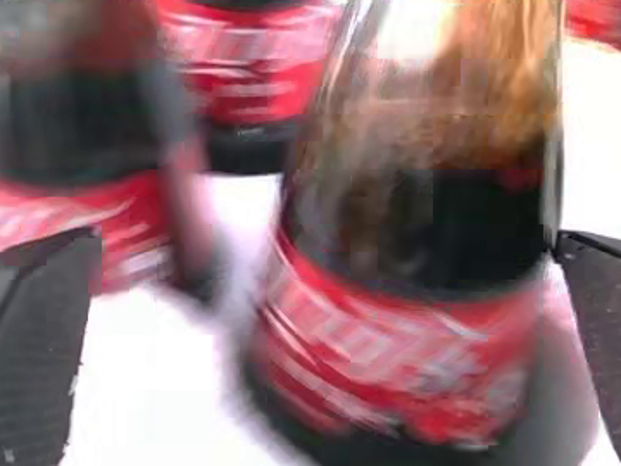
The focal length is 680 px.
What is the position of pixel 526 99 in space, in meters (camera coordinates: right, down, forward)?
(0.031, -0.019, 0.099)

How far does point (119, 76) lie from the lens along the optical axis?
0.401 feet

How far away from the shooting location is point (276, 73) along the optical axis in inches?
7.59

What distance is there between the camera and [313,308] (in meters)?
0.12

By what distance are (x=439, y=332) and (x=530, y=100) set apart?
0.125ft

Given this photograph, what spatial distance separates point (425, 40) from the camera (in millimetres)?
97

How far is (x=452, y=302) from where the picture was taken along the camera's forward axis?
0.11m

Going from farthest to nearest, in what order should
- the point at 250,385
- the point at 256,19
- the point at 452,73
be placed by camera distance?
1. the point at 256,19
2. the point at 250,385
3. the point at 452,73

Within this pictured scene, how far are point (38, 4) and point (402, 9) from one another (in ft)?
0.20

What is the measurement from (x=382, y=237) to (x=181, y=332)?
5.4 cm

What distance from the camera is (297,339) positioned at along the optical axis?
120 mm

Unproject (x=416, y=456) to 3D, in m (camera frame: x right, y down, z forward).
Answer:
(0.018, 0.038, 0.119)

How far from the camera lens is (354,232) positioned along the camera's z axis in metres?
0.11

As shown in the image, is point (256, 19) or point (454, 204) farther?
point (256, 19)

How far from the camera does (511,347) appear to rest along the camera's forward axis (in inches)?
4.58

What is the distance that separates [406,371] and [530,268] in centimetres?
2.6

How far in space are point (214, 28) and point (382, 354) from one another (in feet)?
0.38

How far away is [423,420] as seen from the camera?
117 mm

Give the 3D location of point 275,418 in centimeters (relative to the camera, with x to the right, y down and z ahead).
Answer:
(-0.7, 3.4, 12.7)

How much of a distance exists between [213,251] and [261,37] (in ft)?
0.23

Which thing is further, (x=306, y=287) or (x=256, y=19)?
(x=256, y=19)

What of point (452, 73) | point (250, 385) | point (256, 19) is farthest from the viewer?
point (256, 19)
